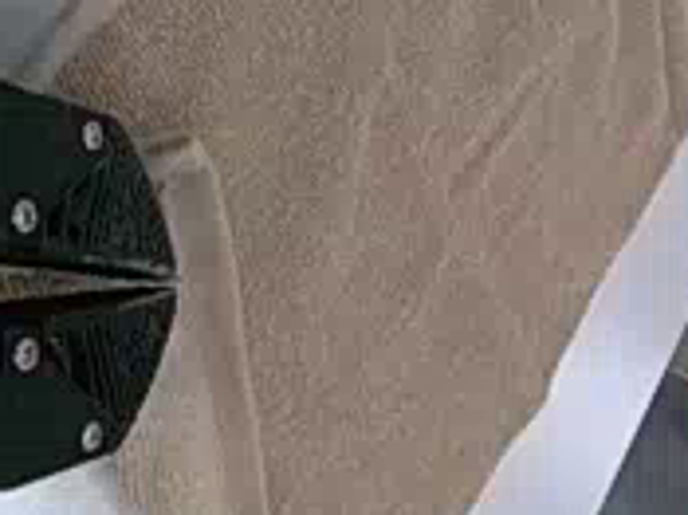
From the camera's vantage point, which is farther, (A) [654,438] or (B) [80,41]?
(A) [654,438]

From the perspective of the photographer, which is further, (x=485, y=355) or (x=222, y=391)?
(x=485, y=355)

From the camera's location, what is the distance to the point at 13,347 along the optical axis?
163 millimetres

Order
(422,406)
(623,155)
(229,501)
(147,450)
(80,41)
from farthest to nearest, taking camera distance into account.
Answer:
(623,155) > (422,406) > (229,501) > (147,450) > (80,41)

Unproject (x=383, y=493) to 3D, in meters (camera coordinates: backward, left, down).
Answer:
(-0.362, -0.018, 0.101)

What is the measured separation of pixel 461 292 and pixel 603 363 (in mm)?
217

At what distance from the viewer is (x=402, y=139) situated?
300 millimetres

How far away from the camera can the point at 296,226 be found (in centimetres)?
27.3

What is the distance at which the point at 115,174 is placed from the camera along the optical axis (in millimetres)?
188

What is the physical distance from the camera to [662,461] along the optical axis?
13.523 ft

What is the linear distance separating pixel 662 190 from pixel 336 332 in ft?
1.03

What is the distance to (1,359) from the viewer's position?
0.16 m

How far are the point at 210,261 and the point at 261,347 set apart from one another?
0.04 meters

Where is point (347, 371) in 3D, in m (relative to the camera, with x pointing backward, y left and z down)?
(-0.318, -0.002, 0.042)

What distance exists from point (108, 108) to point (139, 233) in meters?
0.04

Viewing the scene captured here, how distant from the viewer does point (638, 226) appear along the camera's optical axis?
0.52 metres

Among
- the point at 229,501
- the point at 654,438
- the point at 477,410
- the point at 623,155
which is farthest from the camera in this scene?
the point at 654,438

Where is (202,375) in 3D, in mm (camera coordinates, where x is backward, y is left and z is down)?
(-260, 41, 35)

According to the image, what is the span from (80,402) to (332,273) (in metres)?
0.13

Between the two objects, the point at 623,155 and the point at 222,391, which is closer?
the point at 222,391

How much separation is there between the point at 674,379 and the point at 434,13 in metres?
3.90

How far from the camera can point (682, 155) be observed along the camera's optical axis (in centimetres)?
54.0

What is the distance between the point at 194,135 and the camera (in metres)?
0.23
